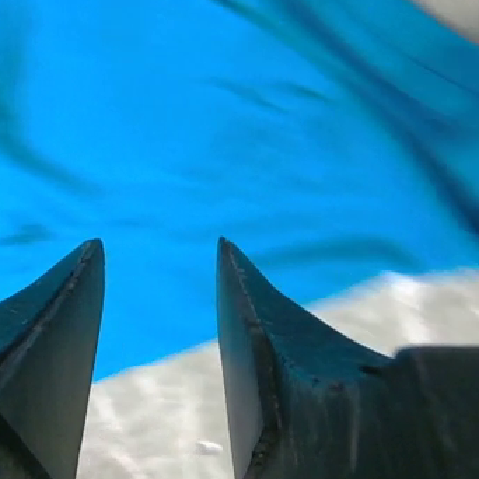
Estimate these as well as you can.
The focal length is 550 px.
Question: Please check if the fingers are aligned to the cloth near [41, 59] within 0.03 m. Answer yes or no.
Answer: No.

